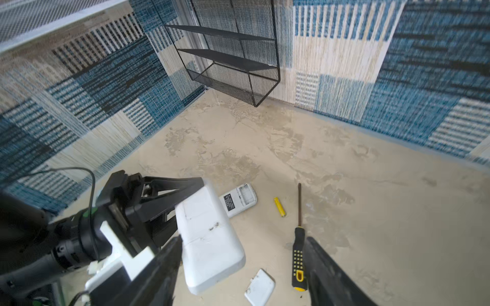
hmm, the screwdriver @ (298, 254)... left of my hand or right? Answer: right
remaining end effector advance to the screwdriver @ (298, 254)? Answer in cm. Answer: about 13.1 cm
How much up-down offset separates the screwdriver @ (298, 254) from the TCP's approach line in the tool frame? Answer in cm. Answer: 20.0 cm down
